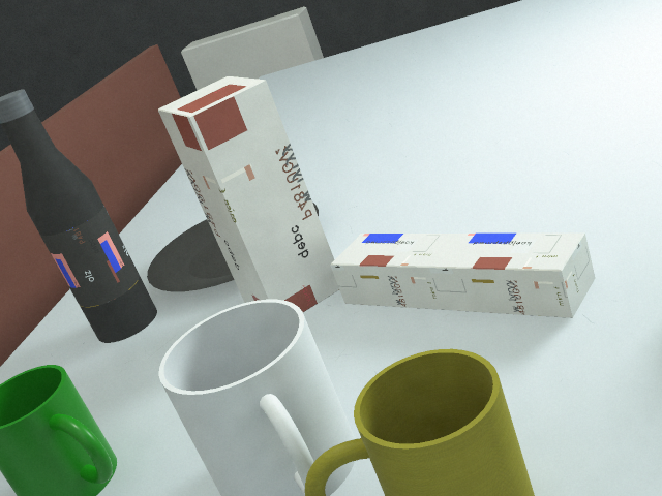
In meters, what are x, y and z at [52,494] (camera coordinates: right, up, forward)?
(-0.181, -0.160, 0.518)

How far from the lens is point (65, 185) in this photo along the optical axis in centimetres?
67.2

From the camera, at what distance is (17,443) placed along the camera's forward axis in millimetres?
500

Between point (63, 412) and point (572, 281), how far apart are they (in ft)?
1.125

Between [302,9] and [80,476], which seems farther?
[302,9]

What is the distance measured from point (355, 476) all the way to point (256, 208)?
9.20 inches

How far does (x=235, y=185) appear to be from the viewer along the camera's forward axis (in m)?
0.602

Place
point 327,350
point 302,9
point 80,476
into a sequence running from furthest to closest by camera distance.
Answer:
point 302,9
point 327,350
point 80,476

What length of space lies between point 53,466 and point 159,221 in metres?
0.500

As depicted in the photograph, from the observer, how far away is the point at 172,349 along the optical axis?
471 mm

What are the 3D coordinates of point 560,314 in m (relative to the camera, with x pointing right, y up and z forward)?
(0.153, -0.045, 0.532)

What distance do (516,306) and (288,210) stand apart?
0.194 m

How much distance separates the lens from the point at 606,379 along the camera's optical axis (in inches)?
18.34

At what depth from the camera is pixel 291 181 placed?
0.625 meters

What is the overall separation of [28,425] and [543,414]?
314 mm

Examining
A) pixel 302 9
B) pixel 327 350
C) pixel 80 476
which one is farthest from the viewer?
pixel 302 9

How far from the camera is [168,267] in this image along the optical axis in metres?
0.812

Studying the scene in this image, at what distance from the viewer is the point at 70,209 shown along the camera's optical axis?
2.210 feet

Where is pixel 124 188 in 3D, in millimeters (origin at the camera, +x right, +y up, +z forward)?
(-349, 101, 1348)

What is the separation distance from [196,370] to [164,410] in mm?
126

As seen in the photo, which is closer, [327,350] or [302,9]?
[327,350]

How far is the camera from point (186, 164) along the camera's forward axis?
0.642m
